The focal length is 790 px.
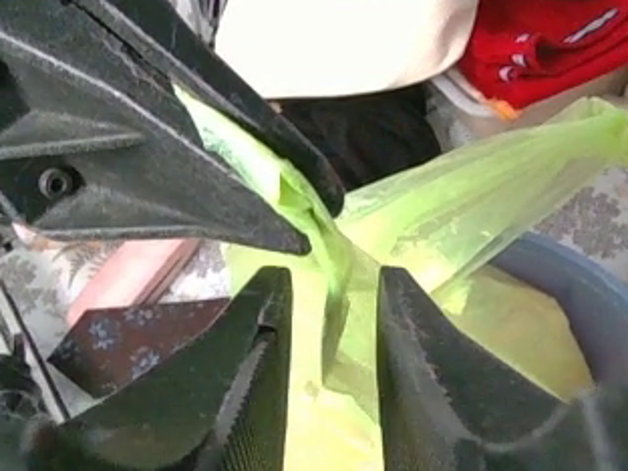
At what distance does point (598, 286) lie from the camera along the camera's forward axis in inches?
16.01

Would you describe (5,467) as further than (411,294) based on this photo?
No

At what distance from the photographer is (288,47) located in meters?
0.817

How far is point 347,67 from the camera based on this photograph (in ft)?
2.523

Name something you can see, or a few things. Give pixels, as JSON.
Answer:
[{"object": "bag", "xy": [490, 192]}]

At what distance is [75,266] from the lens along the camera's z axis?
0.822 metres

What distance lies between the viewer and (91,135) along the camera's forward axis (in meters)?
0.150

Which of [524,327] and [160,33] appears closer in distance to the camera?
[160,33]

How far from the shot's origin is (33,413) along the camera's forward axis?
62.6 cm

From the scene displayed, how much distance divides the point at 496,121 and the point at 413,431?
70.2 centimetres

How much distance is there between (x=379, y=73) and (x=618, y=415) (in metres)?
0.728

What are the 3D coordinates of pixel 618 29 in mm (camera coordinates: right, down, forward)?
(288, -195, 719)

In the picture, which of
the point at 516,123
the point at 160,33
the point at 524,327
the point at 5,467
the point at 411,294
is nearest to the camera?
the point at 5,467

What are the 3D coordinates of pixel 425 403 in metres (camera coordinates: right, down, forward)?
(0.012, 0.017, 0.083)

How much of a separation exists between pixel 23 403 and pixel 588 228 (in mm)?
524

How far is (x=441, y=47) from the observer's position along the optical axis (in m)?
0.711

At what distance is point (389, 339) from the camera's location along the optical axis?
0.367ft

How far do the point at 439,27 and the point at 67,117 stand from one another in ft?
1.953
